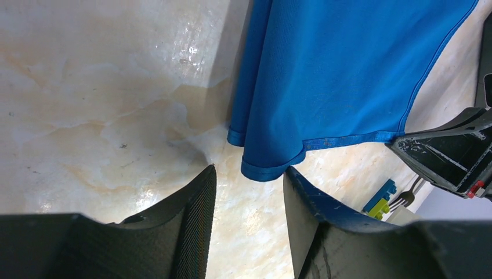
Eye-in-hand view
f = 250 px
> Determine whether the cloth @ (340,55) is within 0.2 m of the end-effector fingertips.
yes
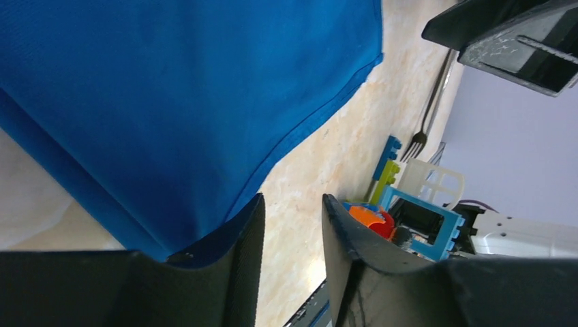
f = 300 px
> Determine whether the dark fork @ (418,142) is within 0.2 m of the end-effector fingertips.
no
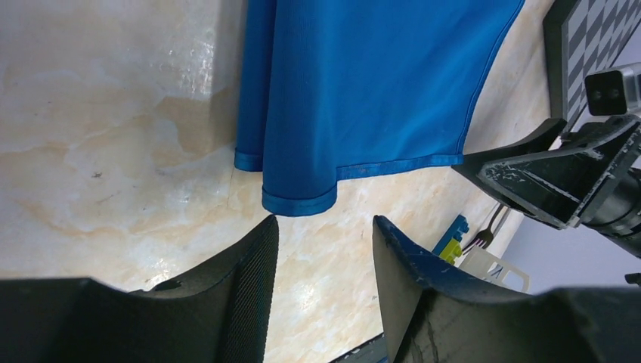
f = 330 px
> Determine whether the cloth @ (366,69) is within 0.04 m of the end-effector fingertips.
no
